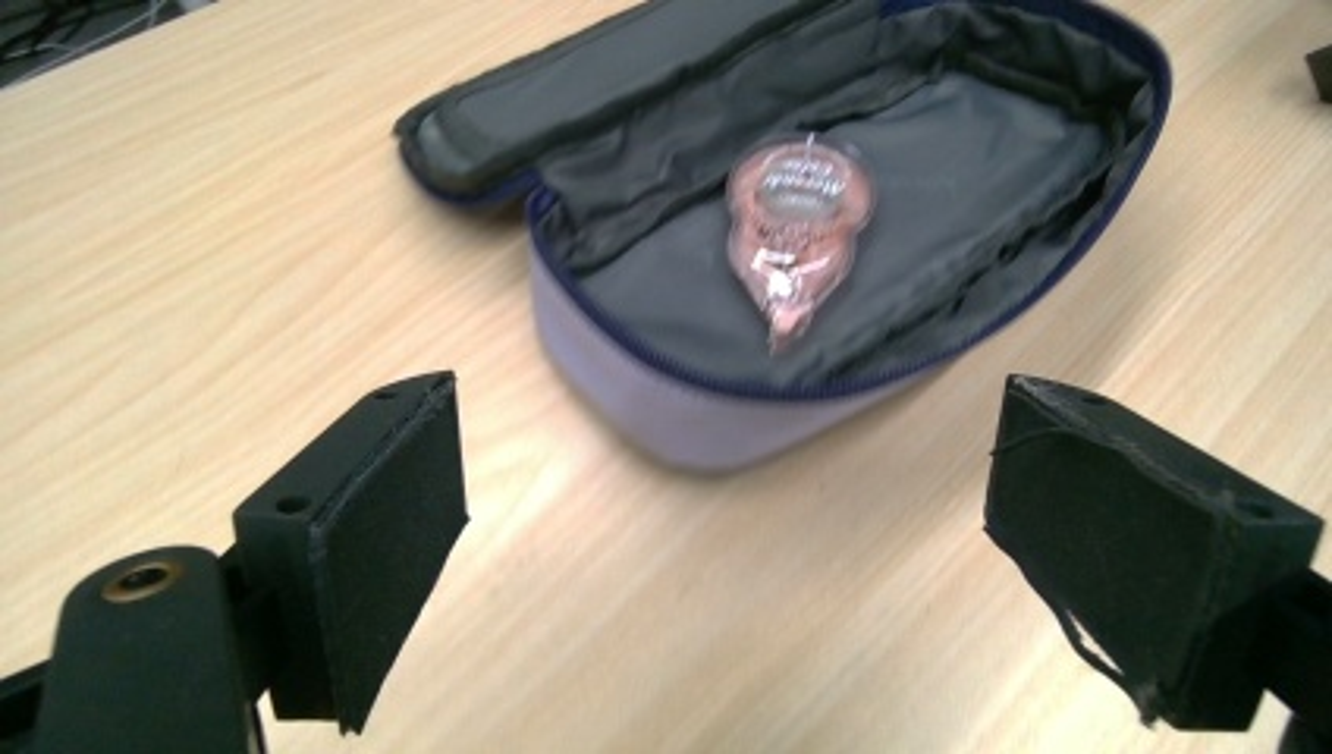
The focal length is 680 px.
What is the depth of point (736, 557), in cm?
18.7
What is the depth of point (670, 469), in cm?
20.2
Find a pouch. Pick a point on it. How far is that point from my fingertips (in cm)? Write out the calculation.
Where the fingertips would meet: pixel (728, 416), depth ≈ 11.2 cm
Pouch: pixel (997, 102), depth ≈ 26.6 cm
Forward = object depth - fingertip depth = 26.6 - 11.2 = 15.4 cm
Right of the fingertips ≈ 12.1 cm
Down from the fingertips ≈ -11.4 cm
Total distance = √(forward² + right² + down²) = √(15.4² + 12.1² + (-11.4)²) = 22.7 cm
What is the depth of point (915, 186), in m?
0.245
